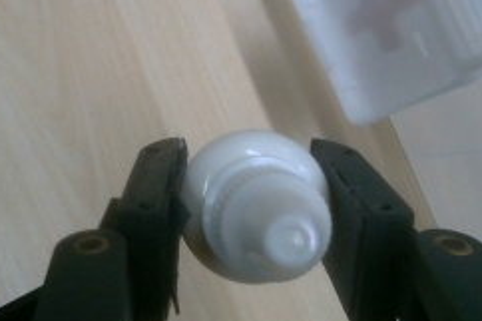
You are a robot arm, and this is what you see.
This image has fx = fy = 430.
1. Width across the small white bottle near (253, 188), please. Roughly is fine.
about 3 centimeters
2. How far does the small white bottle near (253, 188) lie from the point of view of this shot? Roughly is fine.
about 8 centimeters
